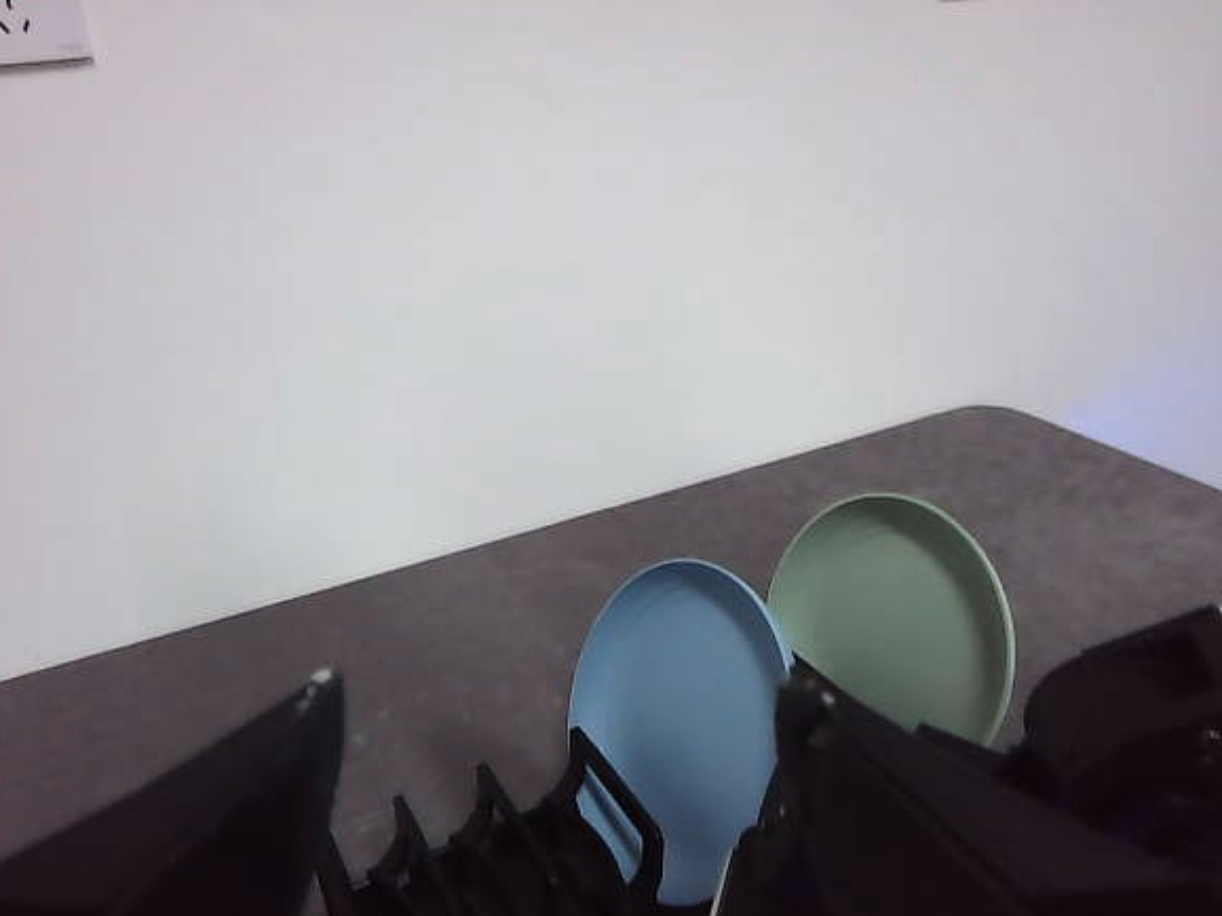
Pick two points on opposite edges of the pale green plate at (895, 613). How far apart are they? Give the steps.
Actual size ≈ 18.0 cm
Edge pixels: (791, 538), (1014, 675)
Apparent size = √((1014 - 791)² + (675 - 538)²) = 262 px
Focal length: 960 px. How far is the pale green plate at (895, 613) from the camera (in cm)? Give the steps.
Depth = focal length × actual size / apparent size = 960 × 18.0 / 262 = 66.0 cm
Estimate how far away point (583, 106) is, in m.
0.832
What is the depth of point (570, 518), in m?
1.017
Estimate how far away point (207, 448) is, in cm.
81.7
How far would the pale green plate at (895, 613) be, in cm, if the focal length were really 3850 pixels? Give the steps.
Depth = focal length × actual size / apparent size = 3850 × 18.0 / 262 = 264.5 cm
